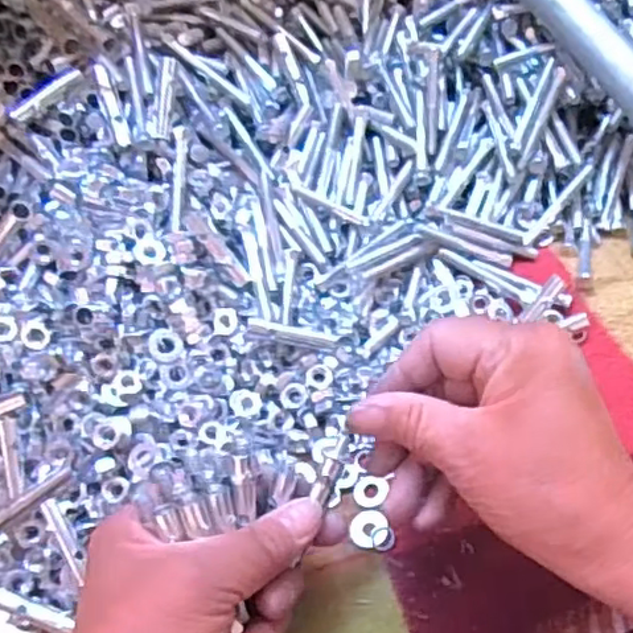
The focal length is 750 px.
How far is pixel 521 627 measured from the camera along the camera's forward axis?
341mm

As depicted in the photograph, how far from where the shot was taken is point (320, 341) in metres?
0.389

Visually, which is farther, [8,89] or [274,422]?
[8,89]

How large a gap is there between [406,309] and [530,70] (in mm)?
167

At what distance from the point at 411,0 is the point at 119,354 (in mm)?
284

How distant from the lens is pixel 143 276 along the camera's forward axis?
0.400m

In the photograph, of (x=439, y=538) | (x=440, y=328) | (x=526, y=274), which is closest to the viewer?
(x=440, y=328)

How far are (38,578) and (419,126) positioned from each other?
1.014 feet

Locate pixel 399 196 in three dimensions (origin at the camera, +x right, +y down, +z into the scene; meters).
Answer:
(0.048, -0.067, 0.429)

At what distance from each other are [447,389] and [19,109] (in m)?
0.290

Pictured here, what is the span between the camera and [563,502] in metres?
0.245

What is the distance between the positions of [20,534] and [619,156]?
0.381 m

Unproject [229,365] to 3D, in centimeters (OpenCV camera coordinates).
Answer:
(-4.4, 2.6, 39.6)

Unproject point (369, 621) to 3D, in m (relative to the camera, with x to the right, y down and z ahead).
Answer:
(0.023, 0.138, 0.324)

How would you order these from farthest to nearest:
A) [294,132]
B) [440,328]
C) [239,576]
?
[294,132] > [440,328] > [239,576]

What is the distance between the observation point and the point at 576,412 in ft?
0.834

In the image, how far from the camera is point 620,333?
1.270ft

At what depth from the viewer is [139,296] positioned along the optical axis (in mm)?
399

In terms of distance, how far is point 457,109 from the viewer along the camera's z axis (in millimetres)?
449

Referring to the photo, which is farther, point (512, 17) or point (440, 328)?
point (512, 17)

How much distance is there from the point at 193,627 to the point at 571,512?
13.5 cm

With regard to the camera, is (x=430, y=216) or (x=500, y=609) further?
(x=430, y=216)

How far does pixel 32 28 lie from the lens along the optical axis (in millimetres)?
461
